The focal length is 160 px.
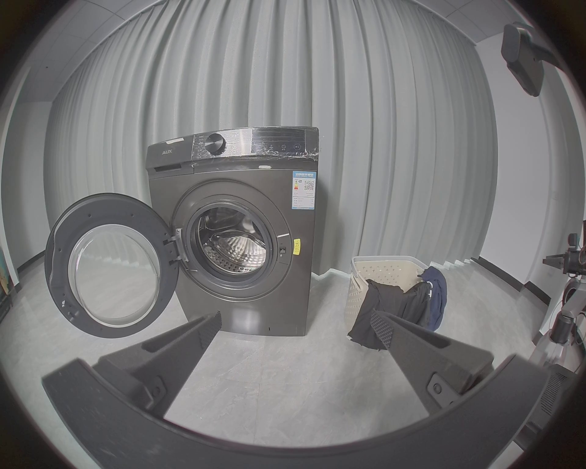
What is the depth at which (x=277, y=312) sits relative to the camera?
0.60 meters

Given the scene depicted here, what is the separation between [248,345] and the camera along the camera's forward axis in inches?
24.18

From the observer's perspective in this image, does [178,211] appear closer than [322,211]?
Yes

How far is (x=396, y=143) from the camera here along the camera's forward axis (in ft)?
2.96

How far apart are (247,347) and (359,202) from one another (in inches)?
40.68

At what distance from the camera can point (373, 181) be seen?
3.256 ft

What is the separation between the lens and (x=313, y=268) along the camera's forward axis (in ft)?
3.80

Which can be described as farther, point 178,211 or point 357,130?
point 357,130

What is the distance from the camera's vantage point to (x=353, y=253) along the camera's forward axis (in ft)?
3.62

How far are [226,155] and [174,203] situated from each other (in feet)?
0.82

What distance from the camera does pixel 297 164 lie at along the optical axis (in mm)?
420

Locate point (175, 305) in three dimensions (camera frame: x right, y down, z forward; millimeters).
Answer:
(-715, 435, 788)

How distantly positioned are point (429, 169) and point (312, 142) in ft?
3.70

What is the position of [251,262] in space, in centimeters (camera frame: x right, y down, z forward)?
(-20.4, 13.9, 76.0)

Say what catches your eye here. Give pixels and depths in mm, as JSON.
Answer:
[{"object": "drum", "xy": [234, 248], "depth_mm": 807}]

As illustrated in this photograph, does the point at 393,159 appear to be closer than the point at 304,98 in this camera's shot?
No

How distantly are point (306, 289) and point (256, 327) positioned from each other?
30.8 cm

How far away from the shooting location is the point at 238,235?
80.8 centimetres
